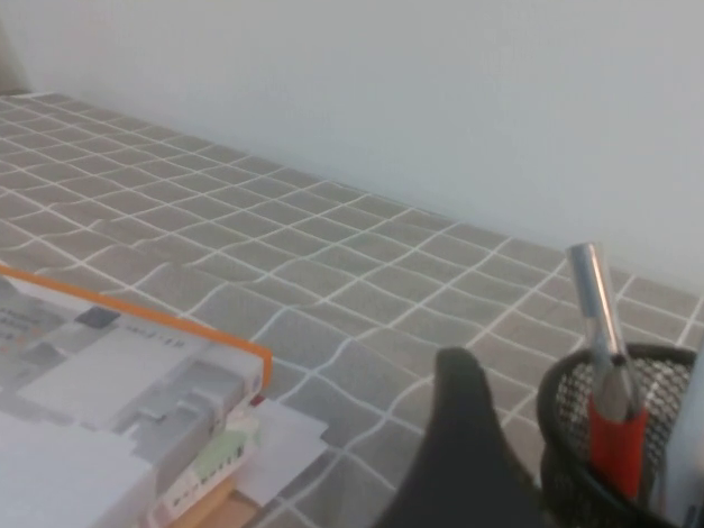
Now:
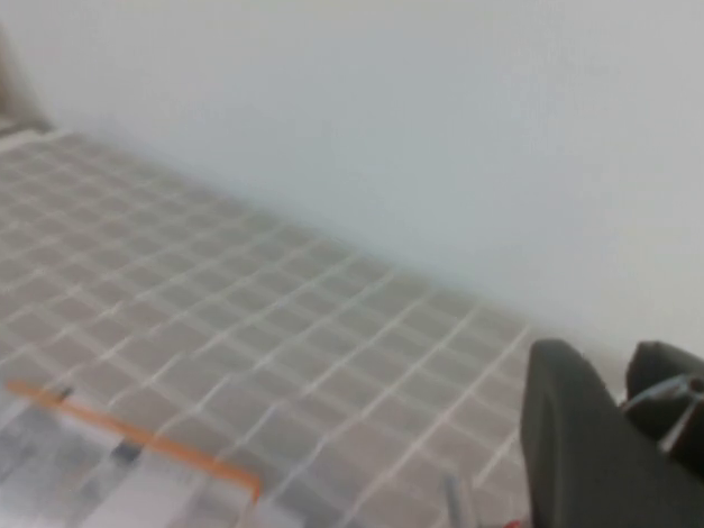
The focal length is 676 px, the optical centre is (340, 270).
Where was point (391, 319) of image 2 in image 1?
[413, 246]
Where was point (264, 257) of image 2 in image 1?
[266, 193]
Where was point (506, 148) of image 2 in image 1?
[548, 37]
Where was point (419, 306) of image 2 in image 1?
[444, 237]
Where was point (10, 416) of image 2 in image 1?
out of view
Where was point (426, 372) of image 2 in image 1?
[459, 291]
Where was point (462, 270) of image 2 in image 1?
[491, 200]
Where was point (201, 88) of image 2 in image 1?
[199, 19]
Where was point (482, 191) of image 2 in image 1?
[517, 97]
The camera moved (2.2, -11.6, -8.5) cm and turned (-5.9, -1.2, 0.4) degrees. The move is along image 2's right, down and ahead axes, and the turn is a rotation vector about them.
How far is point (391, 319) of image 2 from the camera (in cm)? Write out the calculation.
Same point in image 1: (413, 246)
Lens distortion: small
With the camera's turn undone = (413, 246) rotated by (5.9, 1.2, -0.4) degrees = (428, 175)
Disparity in y = 175 - 319 = -144 px
Pixels from centre = 175 - 270 = -95 px
Depth = (focal length * move down - pixels from centre * move ahead) / disparity = (676 * (-11.6) - (-95) * (-8.5)) / (-144) = (-7841.6 - 807.5) / (-144) = -8649.1 / (-144) = 60.1 cm
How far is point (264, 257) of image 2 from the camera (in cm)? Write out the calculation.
Same point in image 1: (266, 193)
Lens distortion: small
With the camera's turn undone = (266, 193) rotated by (5.9, 1.2, -0.4) degrees = (278, 122)
Disparity in y = 122 - 257 = -135 px
Pixels from centre = 122 - 270 = -148 px
Depth = (focal length * move down - pixels from centre * move ahead) / disparity = (676 * (-11.6) - (-148) * (-8.5)) / (-135) = (-7841.6 - 1258) / (-135) = -9099.6 / (-135) = 67.4 cm
